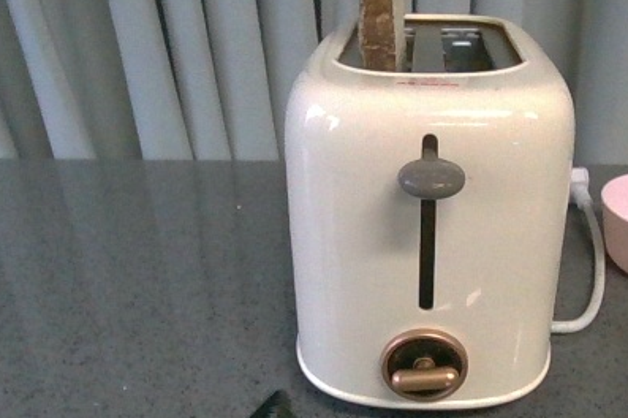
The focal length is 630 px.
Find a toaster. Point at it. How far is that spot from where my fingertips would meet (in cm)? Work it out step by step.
Where the fingertips would meet: at (450, 398), depth ≈ 10.2 cm
Toaster: at (429, 170), depth ≈ 23.1 cm
Ahead = object depth − fingertip depth = 23.1 − 10.2 = 12.9 cm
Right of the fingertips ≈ 0.4 cm
Down from the fingertips ≈ -5.6 cm
Total distance = √(ahead² + right² + down²) = √(12.9² + 0.4² + (-5.6)²) = 14.1 cm
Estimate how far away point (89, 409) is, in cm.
32.3
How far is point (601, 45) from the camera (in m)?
0.59
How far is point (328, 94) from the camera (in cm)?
25.6
